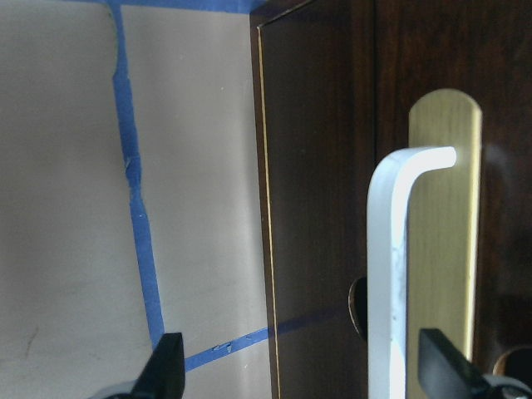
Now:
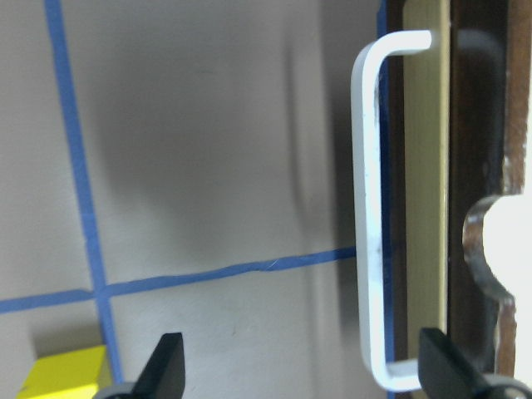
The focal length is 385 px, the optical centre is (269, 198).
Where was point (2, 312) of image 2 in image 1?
out of view
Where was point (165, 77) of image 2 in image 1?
out of view
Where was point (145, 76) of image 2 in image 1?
out of view
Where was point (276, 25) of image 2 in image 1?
out of view
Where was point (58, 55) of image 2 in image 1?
out of view
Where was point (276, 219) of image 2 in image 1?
out of view
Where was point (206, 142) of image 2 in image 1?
out of view
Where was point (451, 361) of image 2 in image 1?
on the gripper
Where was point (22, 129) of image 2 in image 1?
out of view
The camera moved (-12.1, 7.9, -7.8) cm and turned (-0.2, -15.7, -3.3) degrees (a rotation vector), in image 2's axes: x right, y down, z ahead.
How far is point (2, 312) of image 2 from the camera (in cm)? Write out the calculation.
Same point in image 1: out of view, so can't triangulate
Estimated depth ~ 27.4 cm
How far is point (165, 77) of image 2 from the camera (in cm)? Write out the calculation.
Same point in image 1: out of view, so can't triangulate
Estimated depth ~ 27.6 cm
